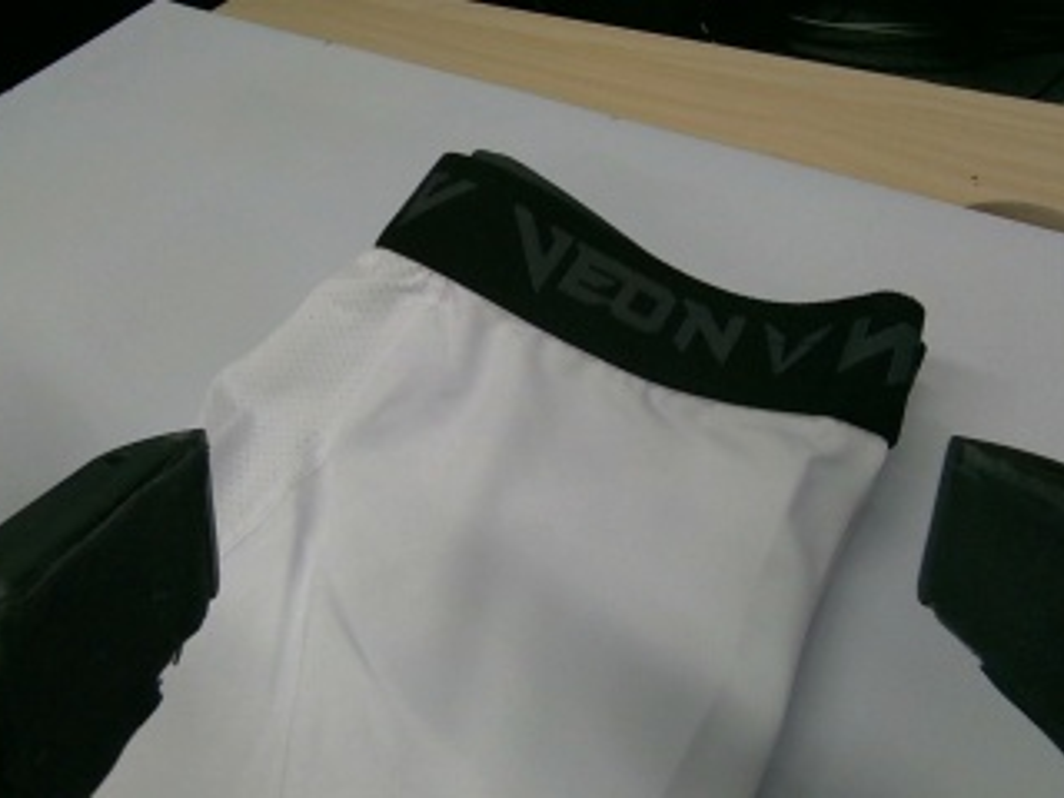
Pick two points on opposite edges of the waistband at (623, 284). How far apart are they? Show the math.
Actual size ≈ 14.2 cm
Edges: (402, 208), (911, 384)
Apparent size = √((911 - 402)² + (384 - 208)²) = 539 px
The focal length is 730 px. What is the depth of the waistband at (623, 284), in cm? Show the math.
Depth = focal length × actual size / apparent size = 730 × 14.2 / 539 = 19.2 cm
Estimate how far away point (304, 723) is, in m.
0.171
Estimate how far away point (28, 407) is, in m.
0.264
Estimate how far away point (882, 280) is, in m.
0.214
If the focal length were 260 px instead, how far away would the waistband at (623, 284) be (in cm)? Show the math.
Depth = focal length × actual size / apparent size = 260 × 14.2 / 539 = 6.8 cm
